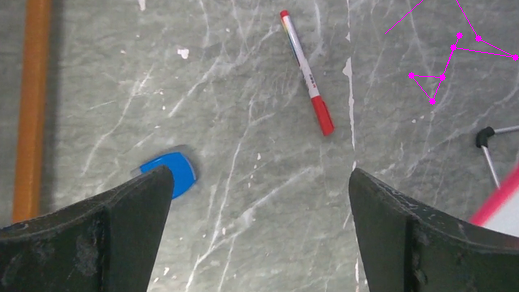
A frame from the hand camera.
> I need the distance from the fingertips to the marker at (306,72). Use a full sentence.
Measured at the fingertips, my distance to the marker at (306,72) is 20.0cm.
